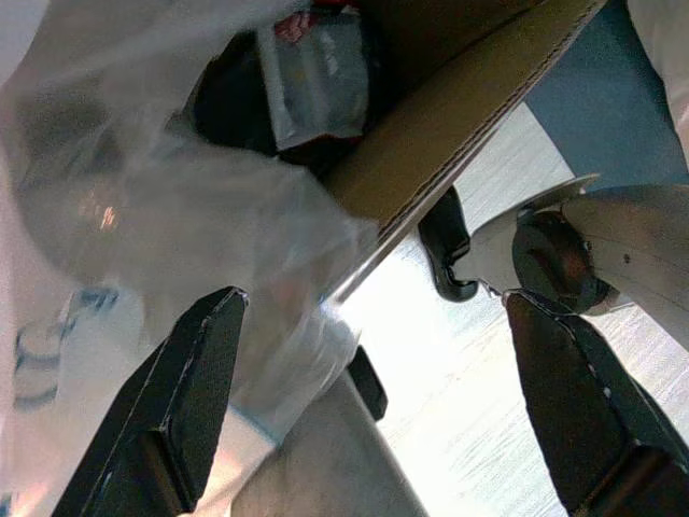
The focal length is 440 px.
Compare the depth of the point at (301, 15) and the point at (445, 405); which is closer to the camera? Answer: The point at (301, 15).
Of the point at (530, 257) and the point at (554, 339), is the latter farther from the camera? True or false? Answer: False.
Depth to the point at (475, 208), please. Answer: 65.4 cm.
the depth at the point at (574, 395)? Answer: 8.1 cm.
Quick one: depth of the point at (637, 275)? Answer: 24.0 cm.
Next, the distance between the point at (637, 275) and the point at (554, 339). Answer: 19.2 cm.
